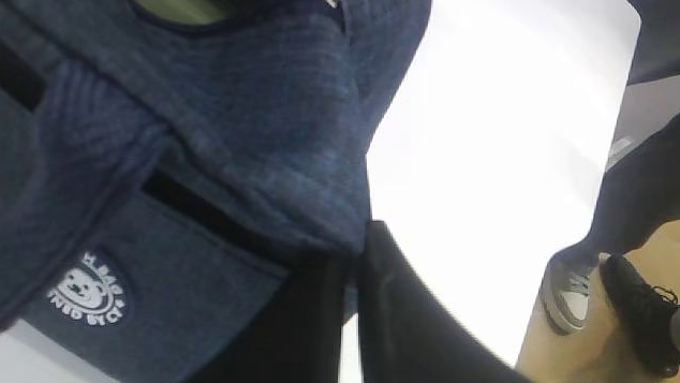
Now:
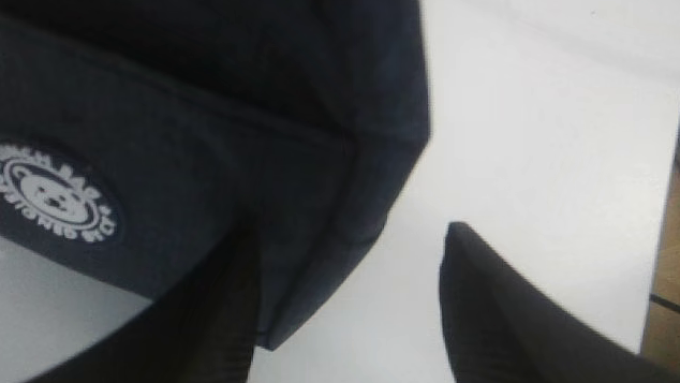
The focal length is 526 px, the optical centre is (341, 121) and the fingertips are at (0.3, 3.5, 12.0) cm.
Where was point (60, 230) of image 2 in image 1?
[69, 310]
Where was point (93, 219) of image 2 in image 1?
[104, 307]
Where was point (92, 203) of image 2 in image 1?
[111, 296]
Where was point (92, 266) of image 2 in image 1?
[78, 343]
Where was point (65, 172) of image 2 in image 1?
[102, 270]
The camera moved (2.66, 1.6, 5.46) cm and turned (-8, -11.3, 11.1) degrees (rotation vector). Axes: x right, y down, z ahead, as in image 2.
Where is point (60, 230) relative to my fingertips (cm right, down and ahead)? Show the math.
In image 1: (69, 310)
Lens distortion: small
Corrected for the turn = (69, 310) rotated by (8, 11.3, -11.1) degrees = (227, 254)
Shift in x = 227 - 60 = 167 px
Pixels from centre = 227 - 341 = -114 px
Depth = (focal length * move right - pixels from centre * move ahead) / shift = (526 * 2.66 - (-114) * 5.46) / 167 = (1399.16 - (-622.44)) / 167 = 2021.6 / 167 = 12.1 cm
Right of the camera = (x - centre x) * depth / focal length = (60 - 341) * 12.1 / 526 = -6.5 cm
Down from the camera = (y - centre y) * depth / focal length = (230 - 121) * 12.1 / 526 = 2.5 cm
From the fingertips = (right, down, depth) - fingertips = (-6.5, 2.5, 12.1) - (0.3, 3.5, 12.0) = (-6.8, -1.0, 0.1) cm
Is that point where the fingertips would close? no
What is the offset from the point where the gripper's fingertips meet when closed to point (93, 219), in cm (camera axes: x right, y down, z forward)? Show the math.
In image 1: (104, 307)
Lens distortion: small
Corrected for the turn = (104, 307) rotated by (8, 11.3, -11.1) degrees = (255, 248)
Shift in x = 255 - 93 = 162 px
Pixels from centre = 255 - 341 = -86 px
Depth = (focal length * move right - pixels from centre * move ahead) / shift = (526 * 2.66 - (-86) * 5.46) / 162 = (1399.16 - (-469.56)) / 162 = 1868.72 / 162 = 11.5 cm
Right of the camera = (x - centre x) * depth / focal length = (93 - 341) * 11.5 / 526 = -5.4 cm
Down from the camera = (y - centre y) * depth / focal length = (219 - 121) * 11.5 / 526 = 2.1 cm
From the fingertips = (right, down, depth) - fingertips = (-5.4, 2.1, 11.5) - (0.3, 3.5, 12.0) = (-5.7, -1.4, -0.5) cm
Is that point where the fingertips would close? no
